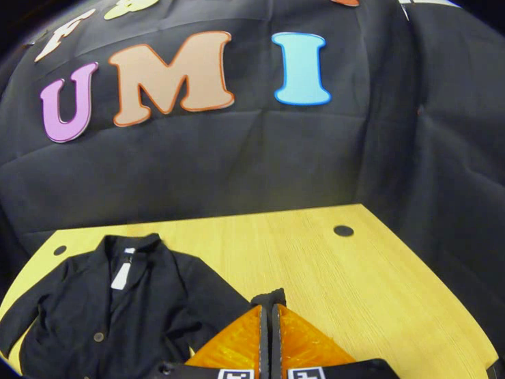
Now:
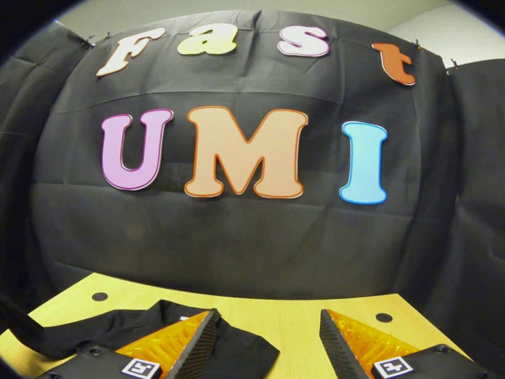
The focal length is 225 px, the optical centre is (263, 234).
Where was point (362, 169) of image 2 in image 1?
[298, 72]
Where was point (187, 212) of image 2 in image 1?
[122, 142]
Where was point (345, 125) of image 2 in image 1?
[275, 37]
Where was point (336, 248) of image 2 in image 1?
[280, 155]
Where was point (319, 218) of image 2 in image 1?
[256, 122]
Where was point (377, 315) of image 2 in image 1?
[335, 228]
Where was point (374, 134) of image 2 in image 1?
[309, 41]
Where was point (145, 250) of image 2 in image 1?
[94, 192]
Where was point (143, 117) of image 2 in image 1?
[73, 76]
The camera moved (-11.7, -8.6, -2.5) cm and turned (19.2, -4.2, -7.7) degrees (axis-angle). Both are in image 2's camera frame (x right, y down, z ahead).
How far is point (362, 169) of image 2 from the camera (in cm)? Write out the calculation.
Same point in image 1: (298, 72)
Lens distortion: too large to triangulate
Depth by eye ≈ 64.5 cm
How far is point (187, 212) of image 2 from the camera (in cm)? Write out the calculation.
Same point in image 1: (122, 142)
Lens distortion: too large to triangulate
Depth by eye ≈ 66.8 cm
